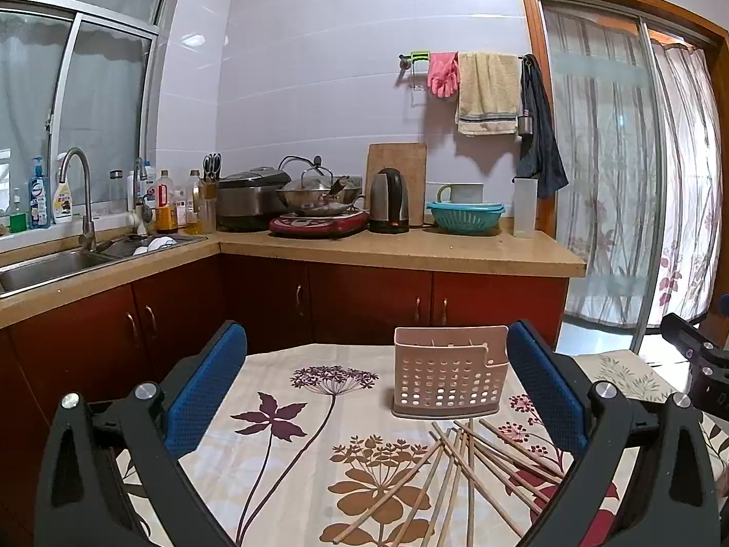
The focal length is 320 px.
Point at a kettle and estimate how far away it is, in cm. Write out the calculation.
Position in the image: (387, 197)
Opposite edges: (370, 200), (407, 200)
Apparent size = 407 - 370 = 37 px
Physical size ≈ 13.7 cm
Depth = focal length · physical size / apparent size = 320 · 13.7 / 37 = 118.5 cm
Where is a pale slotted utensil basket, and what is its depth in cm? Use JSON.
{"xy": [449, 373], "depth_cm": 43.5}
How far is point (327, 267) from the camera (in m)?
0.895
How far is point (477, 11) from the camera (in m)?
1.131
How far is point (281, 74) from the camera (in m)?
1.444
